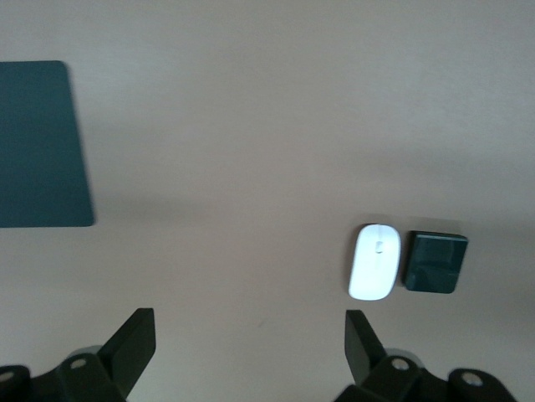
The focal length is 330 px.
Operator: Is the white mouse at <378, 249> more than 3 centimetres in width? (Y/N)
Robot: Y
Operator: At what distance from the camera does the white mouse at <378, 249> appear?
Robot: 42.3 centimetres
